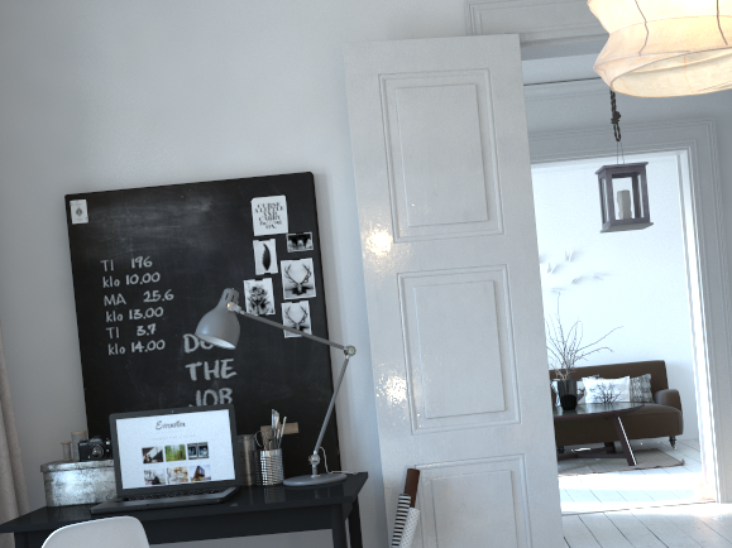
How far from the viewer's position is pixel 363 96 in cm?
422

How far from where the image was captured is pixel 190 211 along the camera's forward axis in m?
4.35

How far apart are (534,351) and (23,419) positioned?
1996 mm

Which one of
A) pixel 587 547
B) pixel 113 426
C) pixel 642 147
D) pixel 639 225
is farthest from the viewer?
pixel 642 147

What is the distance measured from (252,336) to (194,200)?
564 millimetres

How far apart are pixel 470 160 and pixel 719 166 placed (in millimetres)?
3591

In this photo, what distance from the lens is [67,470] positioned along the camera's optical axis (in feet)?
13.1

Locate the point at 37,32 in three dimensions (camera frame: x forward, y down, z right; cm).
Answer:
(449, -92, -126)

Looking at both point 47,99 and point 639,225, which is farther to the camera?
point 639,225

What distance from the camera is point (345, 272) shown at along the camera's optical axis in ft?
14.3

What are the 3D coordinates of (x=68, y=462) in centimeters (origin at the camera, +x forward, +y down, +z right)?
(402, 68, -106)

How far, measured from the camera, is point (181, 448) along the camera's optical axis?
13.0 ft

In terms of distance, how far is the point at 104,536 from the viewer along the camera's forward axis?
307 centimetres

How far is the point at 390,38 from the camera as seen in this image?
14.4 ft

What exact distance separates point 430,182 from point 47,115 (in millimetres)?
1511

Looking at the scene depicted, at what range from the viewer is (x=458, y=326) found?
4180mm

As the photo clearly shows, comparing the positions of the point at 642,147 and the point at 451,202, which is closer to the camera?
the point at 451,202

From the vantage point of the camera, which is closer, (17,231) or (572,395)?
(17,231)

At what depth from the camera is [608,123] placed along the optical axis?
7.33 m

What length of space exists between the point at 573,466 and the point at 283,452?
235 inches

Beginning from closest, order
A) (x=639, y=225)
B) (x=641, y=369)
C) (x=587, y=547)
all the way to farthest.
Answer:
(x=639, y=225) → (x=587, y=547) → (x=641, y=369)

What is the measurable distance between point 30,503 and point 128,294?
91cm

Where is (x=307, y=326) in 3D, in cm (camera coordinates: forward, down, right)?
(429, 20, -22)
